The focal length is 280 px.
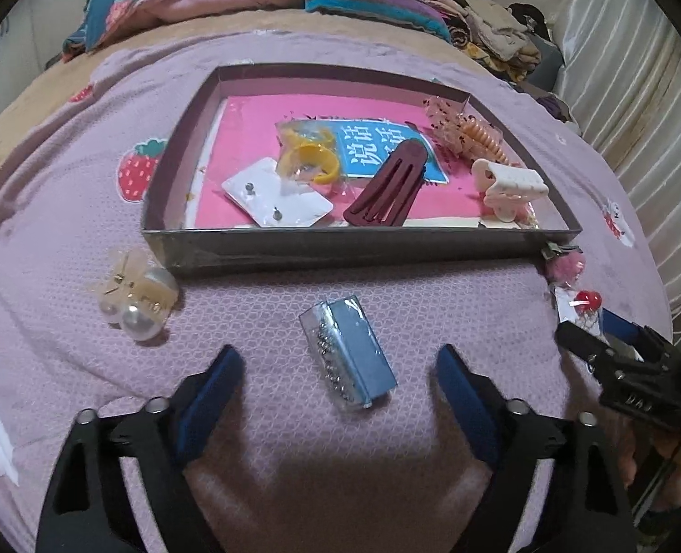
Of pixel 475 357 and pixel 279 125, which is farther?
pixel 279 125

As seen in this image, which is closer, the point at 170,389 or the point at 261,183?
the point at 170,389

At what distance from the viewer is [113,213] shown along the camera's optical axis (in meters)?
0.141

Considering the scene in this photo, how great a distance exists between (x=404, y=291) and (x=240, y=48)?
0.440 metres

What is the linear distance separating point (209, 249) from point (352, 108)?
219 millimetres

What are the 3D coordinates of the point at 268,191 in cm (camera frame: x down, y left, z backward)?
(-5.0, 4.2, -15.6)

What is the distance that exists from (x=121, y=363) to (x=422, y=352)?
0.151 metres

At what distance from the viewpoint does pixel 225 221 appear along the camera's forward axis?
0.499 feet

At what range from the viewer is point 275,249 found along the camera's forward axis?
0.401ft

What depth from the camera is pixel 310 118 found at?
224 millimetres

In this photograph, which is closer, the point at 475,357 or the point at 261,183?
the point at 475,357

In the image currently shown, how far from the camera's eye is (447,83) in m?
0.362

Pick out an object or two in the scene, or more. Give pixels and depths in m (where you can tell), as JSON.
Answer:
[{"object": "curtain", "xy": [645, 114]}, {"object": "blue hair clip", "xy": [347, 353], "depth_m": 0.101}, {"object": "dark tray", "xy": [336, 248], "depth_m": 0.130}]

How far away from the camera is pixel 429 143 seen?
0.231m

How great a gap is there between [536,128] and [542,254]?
0.368 m

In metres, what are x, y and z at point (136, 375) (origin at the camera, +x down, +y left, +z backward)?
(0.047, 0.096, -0.100)

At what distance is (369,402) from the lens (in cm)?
9.4

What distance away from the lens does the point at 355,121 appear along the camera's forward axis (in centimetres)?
22.9
